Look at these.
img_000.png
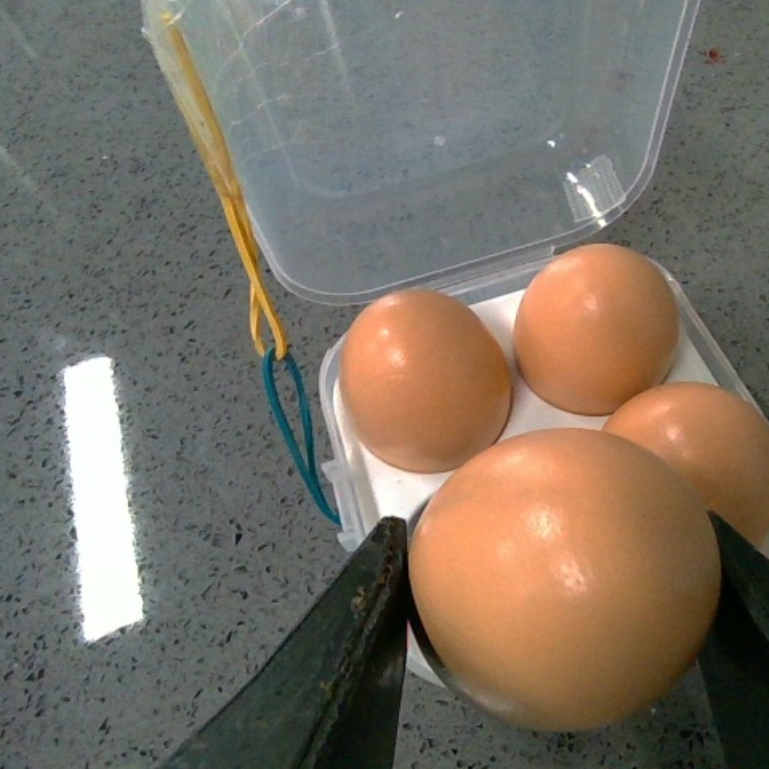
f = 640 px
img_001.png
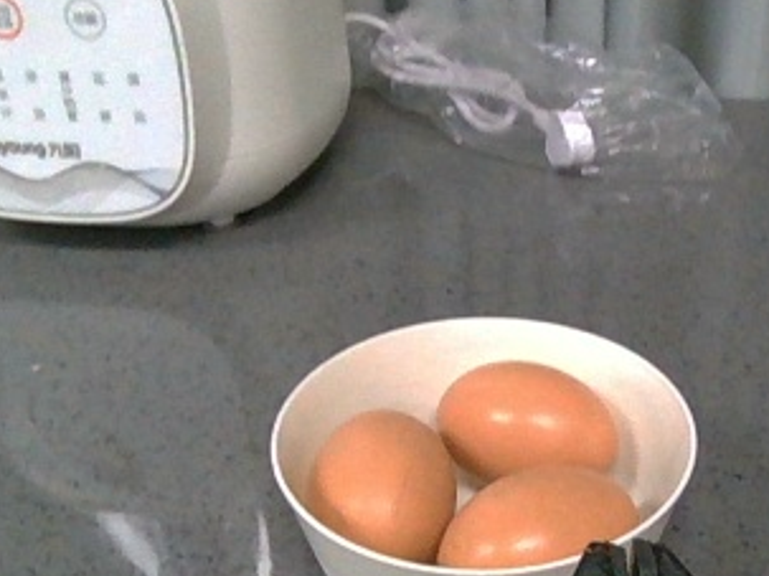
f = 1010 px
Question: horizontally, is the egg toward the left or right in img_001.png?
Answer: right

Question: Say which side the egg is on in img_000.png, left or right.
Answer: right

